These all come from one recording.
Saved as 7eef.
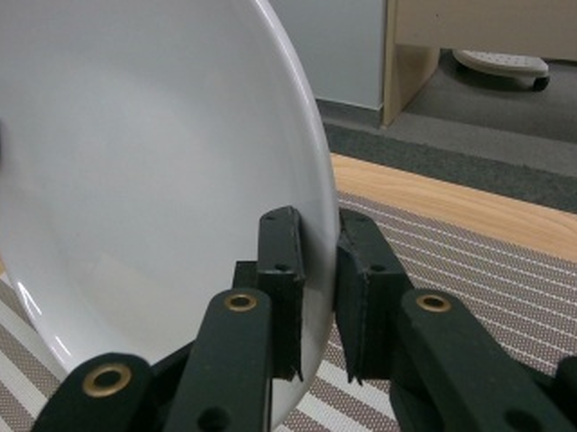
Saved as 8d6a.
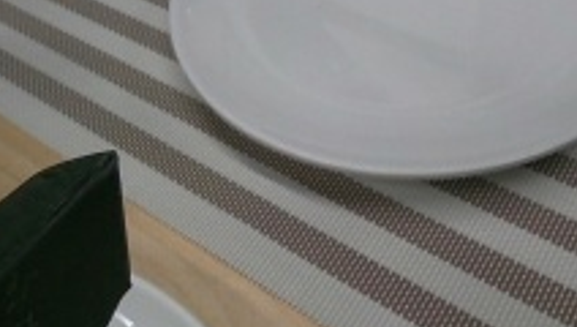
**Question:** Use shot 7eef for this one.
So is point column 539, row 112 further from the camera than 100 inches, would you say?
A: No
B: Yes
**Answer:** A: No

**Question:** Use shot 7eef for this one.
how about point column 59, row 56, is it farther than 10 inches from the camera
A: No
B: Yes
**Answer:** A: No

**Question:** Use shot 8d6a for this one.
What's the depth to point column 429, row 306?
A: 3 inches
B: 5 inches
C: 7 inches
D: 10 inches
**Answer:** C: 7 inches

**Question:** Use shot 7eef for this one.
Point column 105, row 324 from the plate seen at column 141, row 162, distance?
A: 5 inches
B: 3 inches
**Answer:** B: 3 inches

